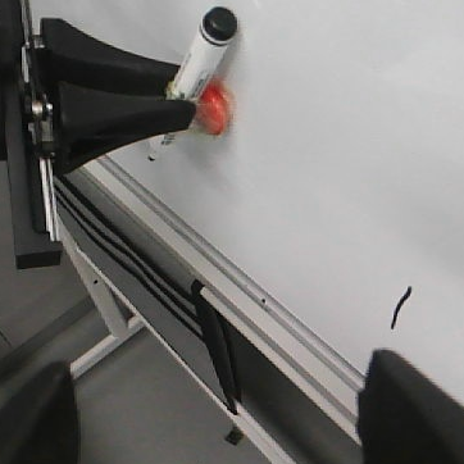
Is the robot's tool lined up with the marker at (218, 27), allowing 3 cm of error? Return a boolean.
false
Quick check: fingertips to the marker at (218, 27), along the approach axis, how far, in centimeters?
18.6 cm
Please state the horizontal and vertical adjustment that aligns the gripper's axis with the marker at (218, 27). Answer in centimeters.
0.1 cm right, 5.8 cm up
